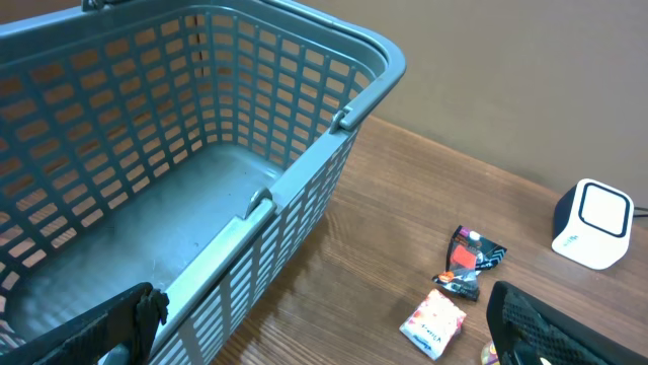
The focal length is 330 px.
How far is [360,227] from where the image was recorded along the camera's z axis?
0.529 metres

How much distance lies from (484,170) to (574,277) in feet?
0.793

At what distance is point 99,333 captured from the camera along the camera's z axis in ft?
0.233

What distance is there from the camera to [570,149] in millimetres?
615

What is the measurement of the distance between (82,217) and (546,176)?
80.6cm

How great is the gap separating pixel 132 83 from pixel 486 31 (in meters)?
0.551

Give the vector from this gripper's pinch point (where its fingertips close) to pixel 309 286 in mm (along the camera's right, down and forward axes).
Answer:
(-20, 107, 353)

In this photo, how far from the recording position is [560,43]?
1.706 ft

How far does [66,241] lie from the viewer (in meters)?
0.399

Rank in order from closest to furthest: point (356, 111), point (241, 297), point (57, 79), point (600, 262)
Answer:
point (356, 111) < point (241, 297) < point (57, 79) < point (600, 262)

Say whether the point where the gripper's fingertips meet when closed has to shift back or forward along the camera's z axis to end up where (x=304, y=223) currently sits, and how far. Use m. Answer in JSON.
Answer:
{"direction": "forward", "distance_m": 0.267}

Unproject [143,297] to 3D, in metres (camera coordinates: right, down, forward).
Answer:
(-0.049, 0.031, 0.088)

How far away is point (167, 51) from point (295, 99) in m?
0.172

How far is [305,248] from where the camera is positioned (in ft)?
1.596

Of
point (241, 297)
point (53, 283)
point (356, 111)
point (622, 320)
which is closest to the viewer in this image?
point (356, 111)

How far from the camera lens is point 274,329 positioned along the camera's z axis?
15.91 inches

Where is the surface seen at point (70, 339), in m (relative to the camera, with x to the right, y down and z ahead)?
(-0.050, 0.030, 0.064)

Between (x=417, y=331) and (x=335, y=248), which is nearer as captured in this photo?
(x=417, y=331)

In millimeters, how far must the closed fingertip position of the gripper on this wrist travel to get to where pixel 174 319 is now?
75

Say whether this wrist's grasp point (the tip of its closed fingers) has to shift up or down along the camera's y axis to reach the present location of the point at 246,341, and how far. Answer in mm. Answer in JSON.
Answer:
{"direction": "down", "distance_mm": 154}

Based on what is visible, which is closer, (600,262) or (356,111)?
(356,111)

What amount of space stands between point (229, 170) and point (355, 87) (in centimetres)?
25.3

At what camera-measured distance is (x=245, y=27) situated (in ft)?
1.414

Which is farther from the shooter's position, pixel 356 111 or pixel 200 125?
pixel 200 125

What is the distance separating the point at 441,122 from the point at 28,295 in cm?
71.7

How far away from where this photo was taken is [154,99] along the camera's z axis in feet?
1.398

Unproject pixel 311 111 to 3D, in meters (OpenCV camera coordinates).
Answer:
(-0.018, -0.102, 0.463)
